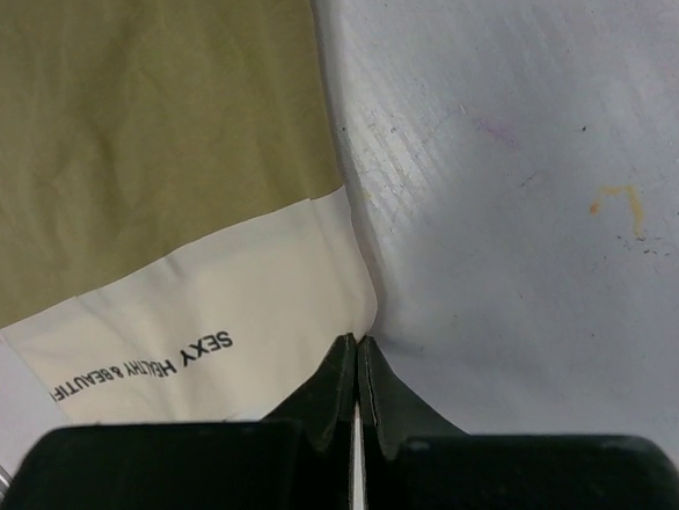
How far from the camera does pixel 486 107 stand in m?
0.114

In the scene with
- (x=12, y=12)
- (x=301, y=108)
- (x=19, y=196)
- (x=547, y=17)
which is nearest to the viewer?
(x=547, y=17)

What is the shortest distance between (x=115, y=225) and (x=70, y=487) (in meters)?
0.148

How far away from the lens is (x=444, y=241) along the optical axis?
0.131 metres

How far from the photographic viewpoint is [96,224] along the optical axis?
16.5 cm

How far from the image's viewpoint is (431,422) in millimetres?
80

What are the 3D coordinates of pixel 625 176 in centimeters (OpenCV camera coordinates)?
(7.0, -1.9, 10.8)

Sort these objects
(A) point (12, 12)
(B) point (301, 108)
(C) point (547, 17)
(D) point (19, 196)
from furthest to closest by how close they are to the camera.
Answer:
(D) point (19, 196) → (A) point (12, 12) → (B) point (301, 108) → (C) point (547, 17)

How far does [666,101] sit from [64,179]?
7.17 inches

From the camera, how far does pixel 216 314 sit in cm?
17.1

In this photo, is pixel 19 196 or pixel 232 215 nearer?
pixel 232 215

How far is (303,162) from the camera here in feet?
0.435

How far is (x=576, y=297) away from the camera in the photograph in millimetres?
123

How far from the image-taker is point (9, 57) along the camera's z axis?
154 mm

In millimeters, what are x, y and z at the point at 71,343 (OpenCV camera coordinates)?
(-119, 39, 206)

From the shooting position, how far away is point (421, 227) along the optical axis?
5.20 inches

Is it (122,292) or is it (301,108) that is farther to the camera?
(122,292)

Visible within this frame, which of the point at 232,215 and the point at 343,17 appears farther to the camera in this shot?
the point at 232,215

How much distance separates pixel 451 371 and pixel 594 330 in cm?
4.5

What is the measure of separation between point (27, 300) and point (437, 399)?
17.7 cm

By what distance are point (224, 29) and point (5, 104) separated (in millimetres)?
91

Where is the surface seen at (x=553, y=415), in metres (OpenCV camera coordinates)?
(0.068, 0.051, 0.140)
